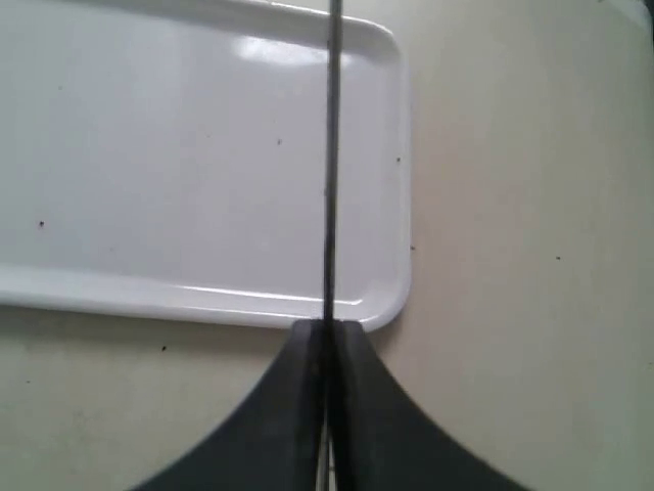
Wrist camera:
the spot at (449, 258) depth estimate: 0.279 m
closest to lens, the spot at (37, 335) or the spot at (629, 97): the spot at (37, 335)
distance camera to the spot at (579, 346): 0.275 m
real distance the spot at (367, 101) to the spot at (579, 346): 0.182 m
